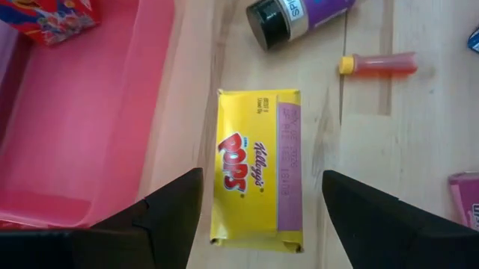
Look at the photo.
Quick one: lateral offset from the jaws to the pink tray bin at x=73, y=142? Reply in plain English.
Centering the tool tip on the pink tray bin calls for a sideways translation of 19.2 cm to the left.
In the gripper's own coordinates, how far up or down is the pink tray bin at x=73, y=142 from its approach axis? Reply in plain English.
The TCP, moving up or down in gripper coordinates to center on the pink tray bin at x=73, y=142, needs to go 3.8 cm down.
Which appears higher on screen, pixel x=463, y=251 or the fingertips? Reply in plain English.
The fingertips are higher in the 2D image.
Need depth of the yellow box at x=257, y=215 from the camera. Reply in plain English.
From the lens, the yellow box at x=257, y=215 is about 10.0 cm away.
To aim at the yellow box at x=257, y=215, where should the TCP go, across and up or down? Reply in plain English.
For the TCP to aim directly at the yellow box at x=257, y=215, the required in-plane correction is 0.4 cm to the left and 1.0 cm down.
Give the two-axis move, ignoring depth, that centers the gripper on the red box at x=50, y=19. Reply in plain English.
The sideways and vertical offset from the gripper's axis to the red box at x=50, y=19 is 21.2 cm to the left and 8.5 cm up.
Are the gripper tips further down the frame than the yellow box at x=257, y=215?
No.
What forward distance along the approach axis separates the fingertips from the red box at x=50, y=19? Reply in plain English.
Looking down the gripper's axis, the fingertips are behind the red box at x=50, y=19 by 18.2 cm.
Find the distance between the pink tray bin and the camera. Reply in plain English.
In this image, the depth of the pink tray bin is roughly 25.9 cm.
